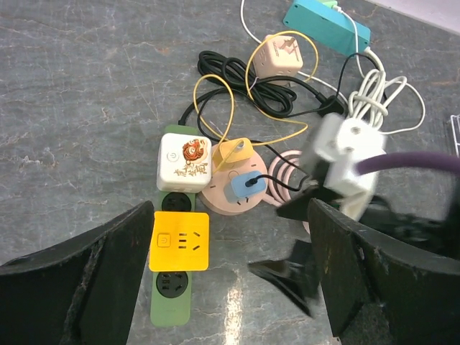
A gripper closing on the white cube adapter needs an opening of about 5.9 centimetres.
As far as I can tell, the green power strip is 32.3 centimetres from the camera.
